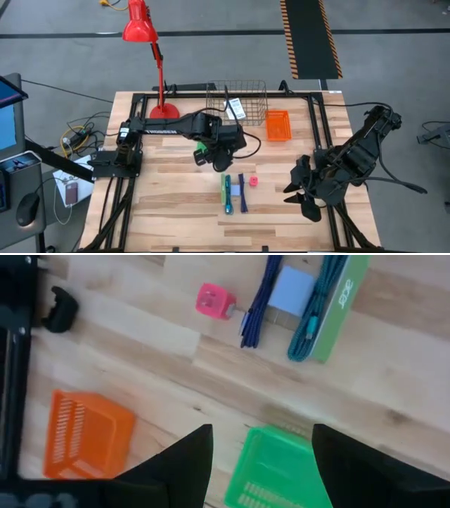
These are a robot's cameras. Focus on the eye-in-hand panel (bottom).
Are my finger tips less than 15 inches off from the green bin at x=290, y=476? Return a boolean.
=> True
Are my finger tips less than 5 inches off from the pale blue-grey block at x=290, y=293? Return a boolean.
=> False
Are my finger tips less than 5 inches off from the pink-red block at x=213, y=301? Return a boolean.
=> False
